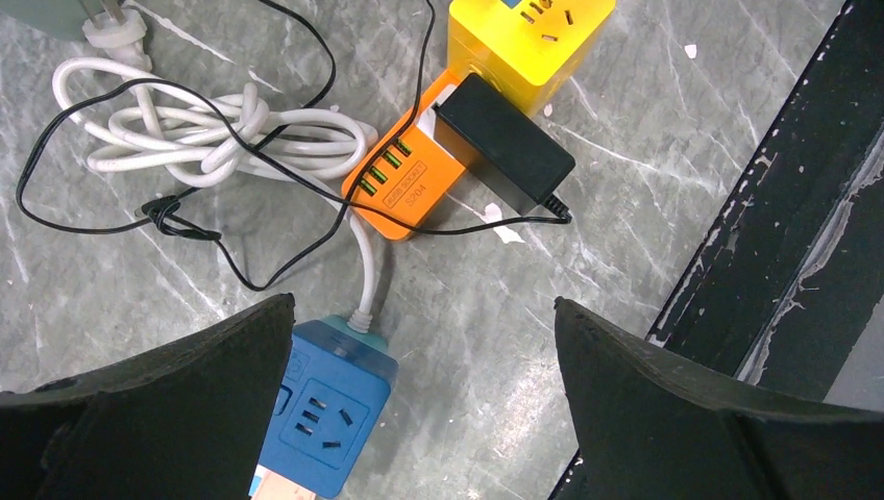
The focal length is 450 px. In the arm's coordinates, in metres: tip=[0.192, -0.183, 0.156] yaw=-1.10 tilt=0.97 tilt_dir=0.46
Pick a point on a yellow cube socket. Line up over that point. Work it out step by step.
Yellow cube socket: pixel (520, 42)
Where the gripper would land: (428, 297)
Gap right in the image ≈ 0.042 m
Gap up in the image ≈ 0.121 m
Image right, in the arm's axes = (cos(yaw), sin(yaw)) = (cos(-1.10), sin(-1.10)) = (0.454, -0.891)
Image up, in the arm's axes = (-sin(yaw), cos(yaw)) = (0.891, 0.454)
Move = gap right × image right + gap up × image up = 0.042 × (0.454, -0.891) + 0.121 × (0.891, 0.454) = (0.127, 0.018) m
Target = tip + move = (0.192, -0.183) + (0.127, 0.018) = (0.319, -0.165) m
Length of the move = √(0.127² + 0.018²) = 0.128 m
Lined up before the move (within 0.02 m)? 0.128 ≥ 0.02, so no
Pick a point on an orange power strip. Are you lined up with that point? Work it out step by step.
Orange power strip: pixel (415, 171)
Where the gripper would land: (428, 297)
Gap right in the image ≈ -0.008 m
Gap up in the image ≈ 0.075 m
Image right, in the arm's axes = (cos(yaw), sin(yaw)) = (cos(-1.10), sin(-1.10)) = (0.454, -0.891)
Image up, in the arm's axes = (-sin(yaw), cos(yaw)) = (0.891, 0.454)
Move = gap right × image right + gap up × image up = -0.008 × (0.454, -0.891) + 0.075 × (0.891, 0.454) = (0.063, 0.041) m
Target = tip + move = (0.192, -0.183) + (0.063, 0.041) = (0.255, -0.142) m
Length of the move = √(0.063² + 0.041²) = 0.075 m
Lined up (within 0.02 m)? 0.075 ≥ 0.02, so no
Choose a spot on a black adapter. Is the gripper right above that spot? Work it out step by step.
Black adapter: pixel (489, 135)
Where the gripper would land: (428, 297)
Gap right in the image ≈ 0.030 m
Gap up in the image ≈ 0.081 m
Image right, in the arm's axes = (cos(yaw), sin(yaw)) = (cos(-1.10), sin(-1.10)) = (0.454, -0.891)
Image up, in the arm's axes = (-sin(yaw), cos(yaw)) = (0.891, 0.454)
Move = gap right × image right + gap up × image up = 0.030 × (0.454, -0.891) + 0.081 × (0.891, 0.454) = (0.086, 0.010) m
Target = tip + move = (0.192, -0.183) + (0.086, 0.010) = (0.278, -0.173) m
Length of the move = √(0.086² + 0.010²) = 0.087 m
Lined up (within 0.02 m)? 0.087 ≥ 0.02, so no
